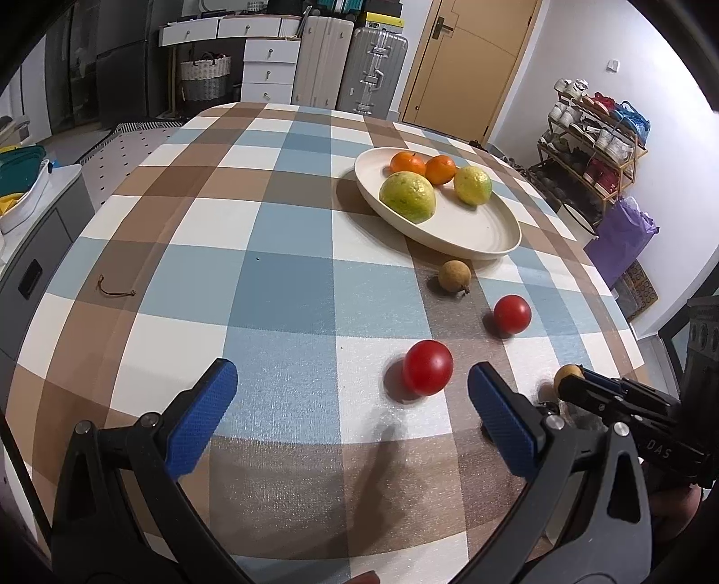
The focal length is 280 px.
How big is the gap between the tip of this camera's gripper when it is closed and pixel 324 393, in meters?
0.030

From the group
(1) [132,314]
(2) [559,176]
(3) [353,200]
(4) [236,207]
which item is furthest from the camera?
(2) [559,176]

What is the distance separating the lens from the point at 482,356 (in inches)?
6.92

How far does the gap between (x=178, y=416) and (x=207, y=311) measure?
9.8 centimetres

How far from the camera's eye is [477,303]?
0.690ft

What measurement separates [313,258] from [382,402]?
0.366 feet

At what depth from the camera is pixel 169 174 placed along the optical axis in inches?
9.16

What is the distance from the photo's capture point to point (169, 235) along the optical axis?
0.596 feet

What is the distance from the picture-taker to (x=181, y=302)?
0.150m

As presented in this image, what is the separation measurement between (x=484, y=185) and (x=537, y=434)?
29.0 centimetres

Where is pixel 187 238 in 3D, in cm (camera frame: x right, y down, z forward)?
(-12.7, -3.3, 18.4)

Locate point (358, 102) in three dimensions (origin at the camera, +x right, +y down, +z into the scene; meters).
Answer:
(0.038, -1.138, 1.496)

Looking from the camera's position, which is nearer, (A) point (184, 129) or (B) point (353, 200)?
(B) point (353, 200)

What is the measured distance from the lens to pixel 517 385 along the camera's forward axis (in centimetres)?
16.5

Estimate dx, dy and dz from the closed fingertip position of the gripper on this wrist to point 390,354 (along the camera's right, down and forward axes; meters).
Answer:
(0.023, 0.010, 0.032)

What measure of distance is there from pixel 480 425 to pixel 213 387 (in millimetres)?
150

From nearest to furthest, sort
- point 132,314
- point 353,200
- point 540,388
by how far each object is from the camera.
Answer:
point 132,314 → point 540,388 → point 353,200

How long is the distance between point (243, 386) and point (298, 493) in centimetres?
6.3

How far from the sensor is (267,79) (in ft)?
4.345

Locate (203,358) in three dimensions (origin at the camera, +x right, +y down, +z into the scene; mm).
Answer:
(-82, 43, 133)

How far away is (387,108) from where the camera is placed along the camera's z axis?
1.544 metres

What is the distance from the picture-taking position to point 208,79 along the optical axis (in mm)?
1209

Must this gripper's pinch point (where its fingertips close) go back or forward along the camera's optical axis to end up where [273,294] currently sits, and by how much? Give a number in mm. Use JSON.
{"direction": "forward", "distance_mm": 41}

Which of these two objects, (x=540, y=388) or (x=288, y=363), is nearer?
(x=288, y=363)

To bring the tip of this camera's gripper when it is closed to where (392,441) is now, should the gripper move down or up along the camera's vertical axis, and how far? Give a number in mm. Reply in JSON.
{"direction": "down", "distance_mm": 50}

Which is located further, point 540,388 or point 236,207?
point 236,207

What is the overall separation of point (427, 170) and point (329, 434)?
0.302m
